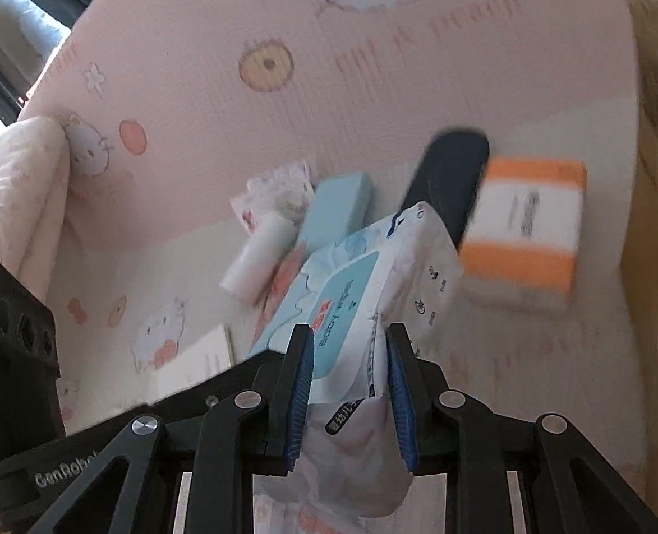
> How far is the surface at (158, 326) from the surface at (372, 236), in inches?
Roughly 14.9 in
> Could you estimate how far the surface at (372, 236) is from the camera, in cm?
Roughly 16.7 cm
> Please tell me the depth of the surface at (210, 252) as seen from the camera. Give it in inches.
Roughly 17.9 in
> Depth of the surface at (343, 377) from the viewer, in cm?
Roughly 11.9 cm
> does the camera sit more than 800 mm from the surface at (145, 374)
No
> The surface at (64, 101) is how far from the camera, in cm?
Roughly 41.8 cm
